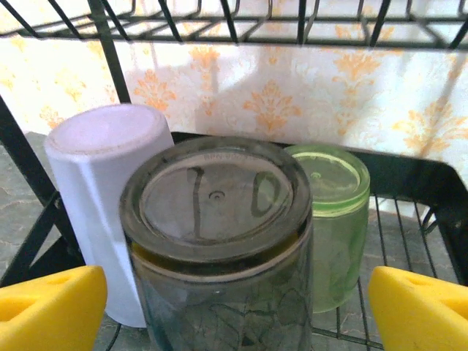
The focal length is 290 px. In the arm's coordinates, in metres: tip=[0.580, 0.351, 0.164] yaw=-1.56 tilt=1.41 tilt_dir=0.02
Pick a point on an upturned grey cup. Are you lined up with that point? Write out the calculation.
Upturned grey cup: at (216, 212)
Spot straight below the gripper: (238, 280)
Offset right in the picture ~ -0.005 m
Offset up in the picture ~ 0.006 m
Picture right, in the arm's axes = (cos(yaw), sin(yaw)) = (cos(-1.56), sin(-1.56)) = (0.011, -1.000)
Picture up, in the arm's axes = (-sin(yaw), cos(yaw)) = (1.000, 0.011)
Move = offset right * picture right + offset up * picture up = -0.005 * (0.011, -1.000) + 0.006 * (1.000, 0.011) = (0.006, 0.005) m
Target = tip + move = (0.580, 0.351) + (0.006, 0.005) = (0.586, 0.356) m
Length of the move = sqrt(0.006**2 + 0.005**2) = 0.008 m
Lined up (within 0.02 m)? 0.008 < 0.02, so yes
